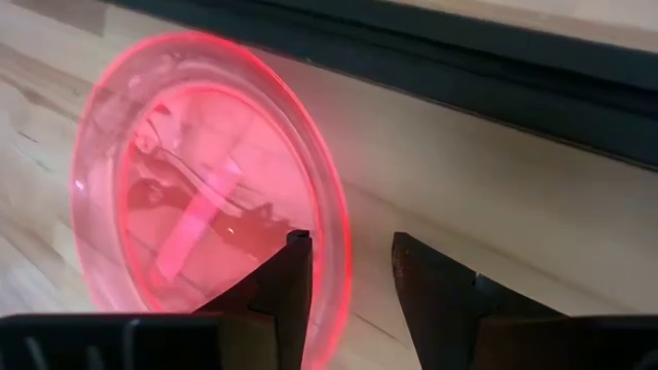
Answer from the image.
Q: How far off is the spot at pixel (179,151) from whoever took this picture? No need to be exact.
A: It's about 16cm away.
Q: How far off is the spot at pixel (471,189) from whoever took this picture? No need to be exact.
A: It's about 12cm away.
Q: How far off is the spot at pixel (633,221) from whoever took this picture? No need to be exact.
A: It's about 10cm away.
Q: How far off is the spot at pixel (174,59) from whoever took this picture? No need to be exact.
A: It's about 16cm away.
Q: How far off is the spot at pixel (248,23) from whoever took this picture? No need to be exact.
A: It's about 14cm away.
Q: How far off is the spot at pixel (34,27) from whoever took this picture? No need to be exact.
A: It's about 22cm away.
